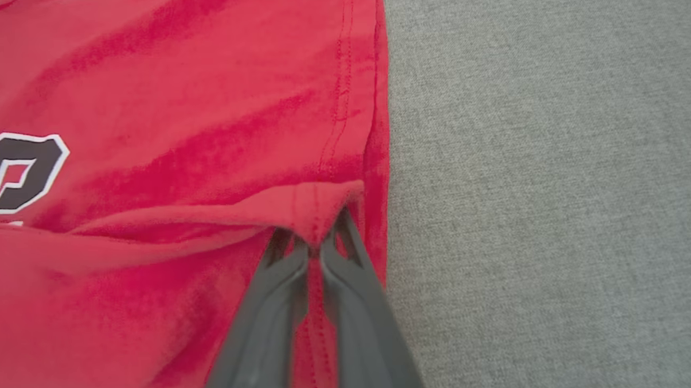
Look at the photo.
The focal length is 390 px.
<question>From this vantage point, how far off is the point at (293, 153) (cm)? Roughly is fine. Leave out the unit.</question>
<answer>16</answer>
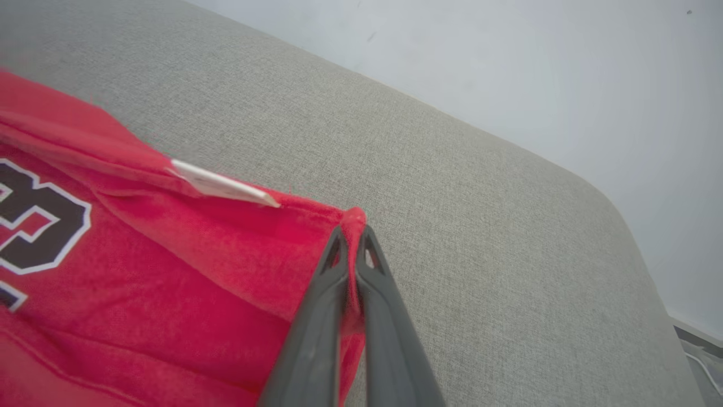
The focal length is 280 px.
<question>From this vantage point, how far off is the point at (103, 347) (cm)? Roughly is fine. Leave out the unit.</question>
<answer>11</answer>
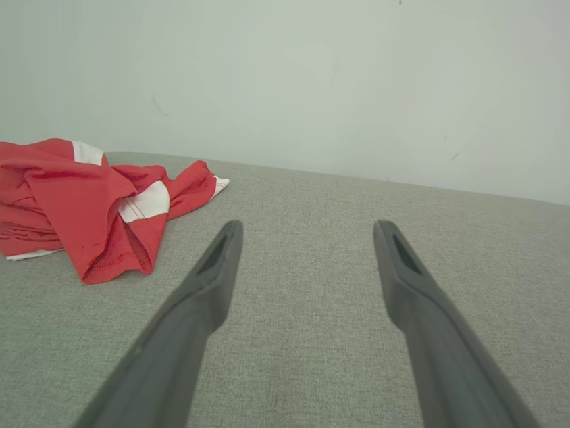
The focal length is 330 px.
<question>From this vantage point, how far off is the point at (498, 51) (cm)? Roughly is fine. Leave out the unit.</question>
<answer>51</answer>
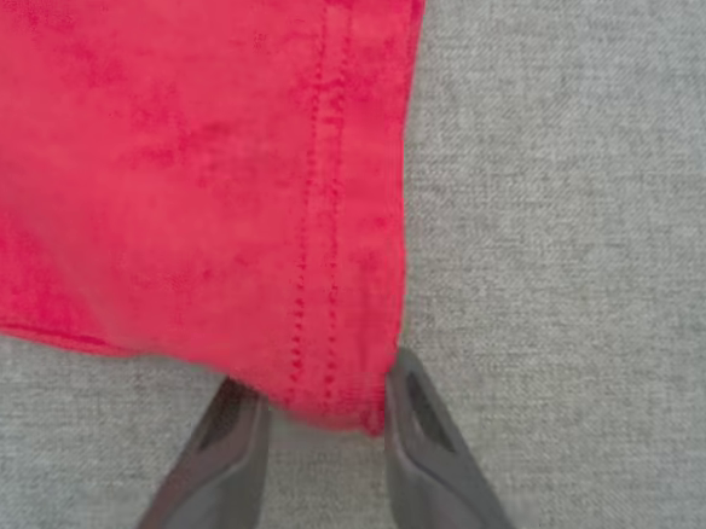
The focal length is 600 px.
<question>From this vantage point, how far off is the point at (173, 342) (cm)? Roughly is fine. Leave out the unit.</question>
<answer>10</answer>
